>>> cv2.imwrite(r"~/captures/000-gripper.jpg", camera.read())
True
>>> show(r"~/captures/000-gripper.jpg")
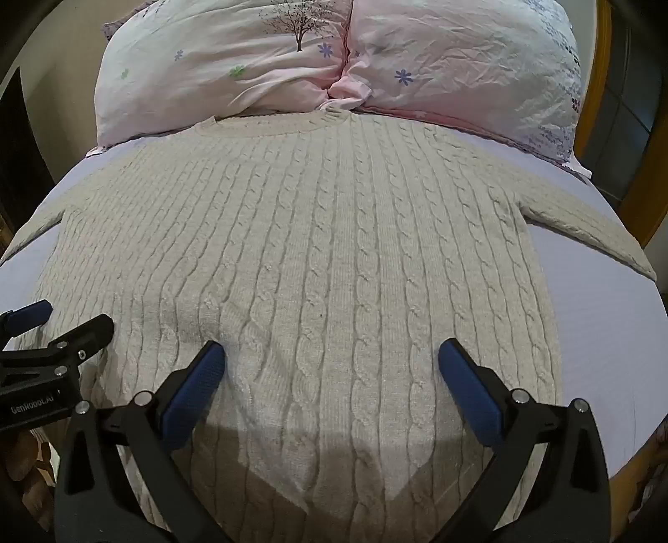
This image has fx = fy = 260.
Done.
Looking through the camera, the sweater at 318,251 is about 6.0 inches away.
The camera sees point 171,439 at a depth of 2.2 inches.
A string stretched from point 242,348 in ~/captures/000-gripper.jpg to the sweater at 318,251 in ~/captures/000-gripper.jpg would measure 2.8 inches.
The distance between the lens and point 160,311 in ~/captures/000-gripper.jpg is 4.8 inches.
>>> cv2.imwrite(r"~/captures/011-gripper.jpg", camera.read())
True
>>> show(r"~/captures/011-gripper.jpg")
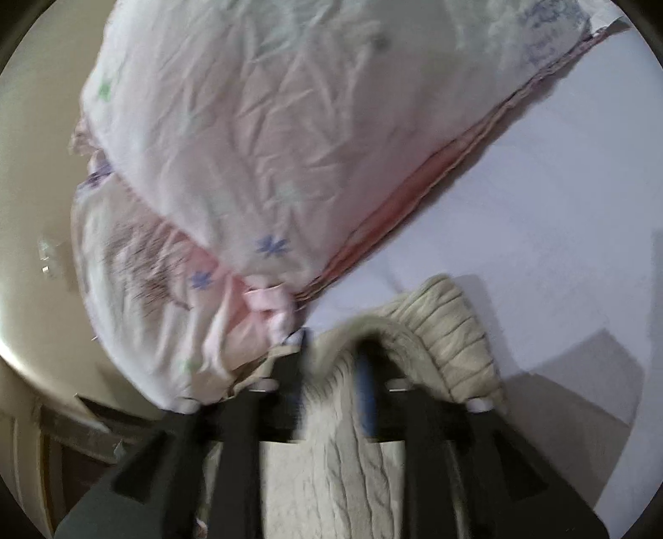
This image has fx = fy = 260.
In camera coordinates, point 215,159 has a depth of 5.1 inches.
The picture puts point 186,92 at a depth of 3.9 inches.
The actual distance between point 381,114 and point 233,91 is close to 3.0 inches.
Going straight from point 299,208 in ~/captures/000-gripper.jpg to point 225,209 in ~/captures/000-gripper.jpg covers 2.3 inches.
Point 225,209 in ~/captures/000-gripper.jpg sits 7.0 inches from the camera.
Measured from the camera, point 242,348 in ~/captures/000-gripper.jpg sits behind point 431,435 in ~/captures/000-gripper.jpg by 0.9 inches.
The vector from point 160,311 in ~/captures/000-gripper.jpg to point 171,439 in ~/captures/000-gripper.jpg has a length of 3.4 inches.
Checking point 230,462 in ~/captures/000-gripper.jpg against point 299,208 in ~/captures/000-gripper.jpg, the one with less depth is point 230,462 in ~/captures/000-gripper.jpg.
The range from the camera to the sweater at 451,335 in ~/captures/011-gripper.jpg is 4.0 inches.
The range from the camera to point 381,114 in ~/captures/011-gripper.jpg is 4.3 inches.
